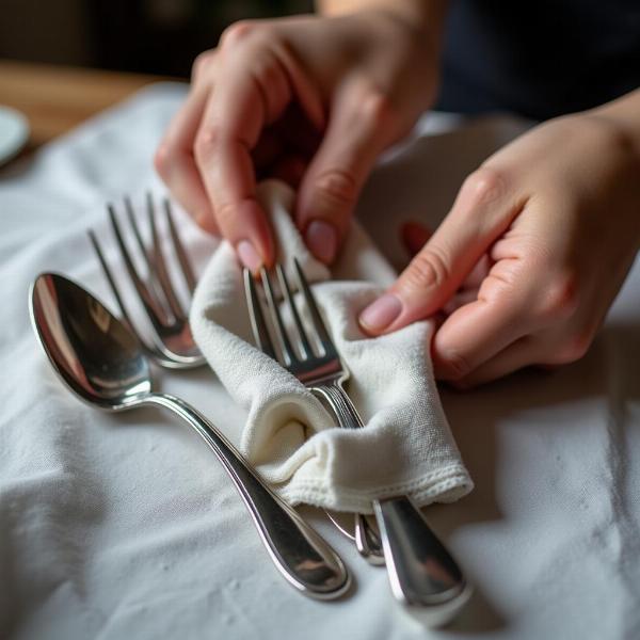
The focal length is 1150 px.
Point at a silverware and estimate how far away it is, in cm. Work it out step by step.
Position in the image: (395, 516)
Opposite edges: (264, 270), (446, 612)
Size in pixels = √((446 - 264)² + (612 - 270)²) = 387 px
Real size ≈ 13.9 cm
Depth = focal length · real size / size in pixels = 1150 · 13.9 / 387 = 41.3 cm
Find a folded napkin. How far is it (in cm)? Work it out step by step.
Position in the image: (373, 385)
Opposite edges: (226, 244), (418, 504)
Size in pixels = √((418 - 226)² + (504 - 244)²) = 323 px
Real size ≈ 13.1 cm
Depth = focal length · real size / size in pixels = 1150 · 13.1 / 323 = 46.6 cm
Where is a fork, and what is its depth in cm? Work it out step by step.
Position in the image: (165, 299)
Opposite edges: (108, 206), (361, 552)
Size in pixels = √((361 - 108)² + (552 - 206)²) = 429 px
Real size ≈ 20.4 cm
Depth = focal length · real size / size in pixels = 1150 · 20.4 / 429 = 54.7 cm
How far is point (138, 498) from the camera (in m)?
0.455
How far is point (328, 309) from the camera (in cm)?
52.4
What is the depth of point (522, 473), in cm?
46.2
